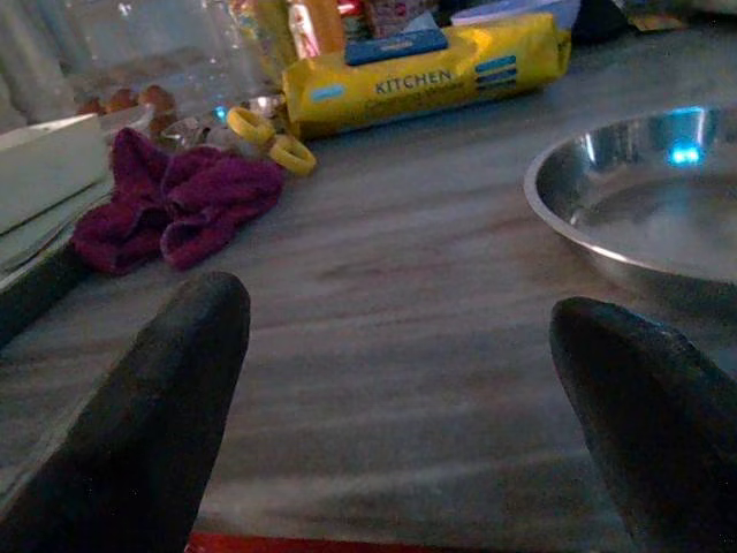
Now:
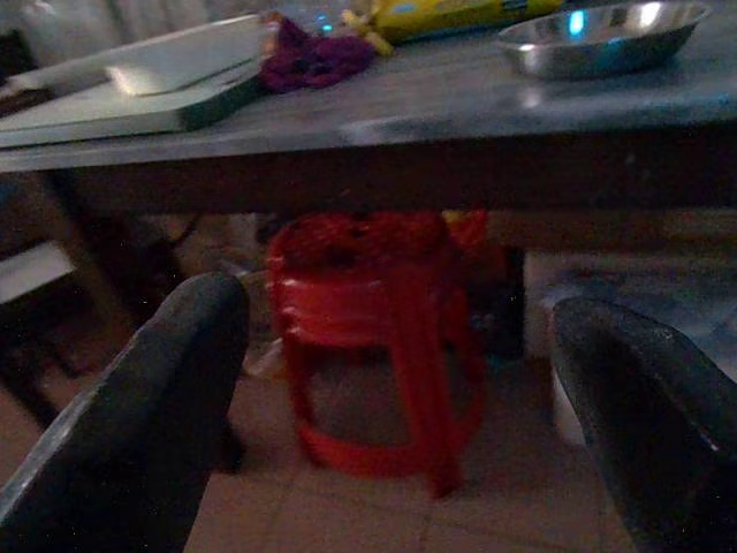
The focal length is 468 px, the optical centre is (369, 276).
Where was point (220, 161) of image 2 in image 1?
out of view
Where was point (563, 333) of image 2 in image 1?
on the gripper
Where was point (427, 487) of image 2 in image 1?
out of view
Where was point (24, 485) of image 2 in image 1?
on the gripper
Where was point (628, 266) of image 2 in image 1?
hidden
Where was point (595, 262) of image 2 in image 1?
hidden
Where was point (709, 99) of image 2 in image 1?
out of view
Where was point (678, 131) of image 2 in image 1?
out of view
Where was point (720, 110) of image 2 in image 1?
out of view
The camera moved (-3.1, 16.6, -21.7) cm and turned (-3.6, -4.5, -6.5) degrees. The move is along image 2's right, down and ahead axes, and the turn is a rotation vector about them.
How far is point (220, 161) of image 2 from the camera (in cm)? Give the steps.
Same point in image 1: out of view, so can't triangulate
Depth by eye ≈ 43.0 cm
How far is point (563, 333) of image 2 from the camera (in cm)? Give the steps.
Same point in image 1: it moves with the camera, so can't triangulate
Depth by eye ≈ 9.7 cm
